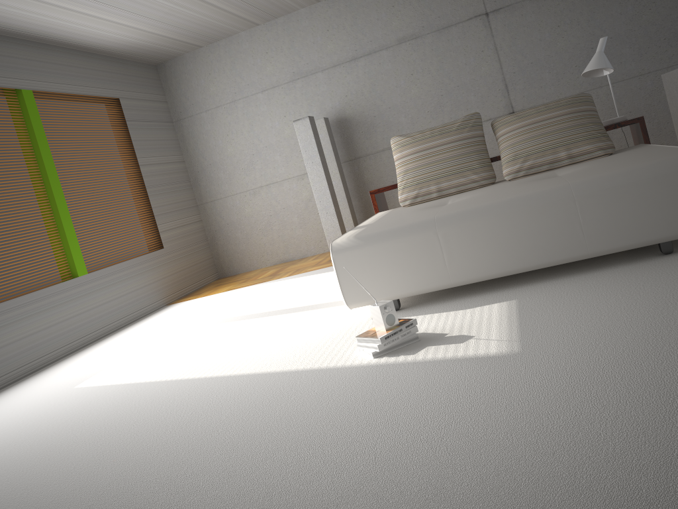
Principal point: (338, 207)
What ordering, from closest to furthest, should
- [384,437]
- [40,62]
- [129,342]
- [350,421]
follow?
1. [384,437]
2. [350,421]
3. [129,342]
4. [40,62]

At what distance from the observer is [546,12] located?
6.79m

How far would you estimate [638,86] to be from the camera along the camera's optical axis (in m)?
6.62

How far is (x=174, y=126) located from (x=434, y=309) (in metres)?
5.89

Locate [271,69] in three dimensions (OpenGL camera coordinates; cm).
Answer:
(-90, 183, -778)

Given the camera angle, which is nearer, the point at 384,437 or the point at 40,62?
the point at 384,437

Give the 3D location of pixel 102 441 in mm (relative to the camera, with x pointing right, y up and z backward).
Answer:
(-1112, -1102, -2758)

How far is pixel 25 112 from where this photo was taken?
5781 mm

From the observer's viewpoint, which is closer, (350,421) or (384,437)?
(384,437)

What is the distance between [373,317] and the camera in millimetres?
2964

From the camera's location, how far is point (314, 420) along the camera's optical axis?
2.29 metres

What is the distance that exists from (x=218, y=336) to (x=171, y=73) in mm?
4933

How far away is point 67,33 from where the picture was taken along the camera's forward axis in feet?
20.2

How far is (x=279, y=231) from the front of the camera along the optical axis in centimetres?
803

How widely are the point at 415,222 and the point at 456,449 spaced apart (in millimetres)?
1862

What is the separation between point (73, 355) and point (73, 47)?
3.44m

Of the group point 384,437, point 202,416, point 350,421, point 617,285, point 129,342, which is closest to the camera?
point 384,437

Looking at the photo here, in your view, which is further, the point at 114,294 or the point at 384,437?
the point at 114,294

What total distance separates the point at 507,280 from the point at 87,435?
2494mm

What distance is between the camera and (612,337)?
2.28m

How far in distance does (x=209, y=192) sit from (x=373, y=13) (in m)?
3.29

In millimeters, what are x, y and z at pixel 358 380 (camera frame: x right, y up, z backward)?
(87, -768, -2600)

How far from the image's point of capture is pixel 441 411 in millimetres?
2059
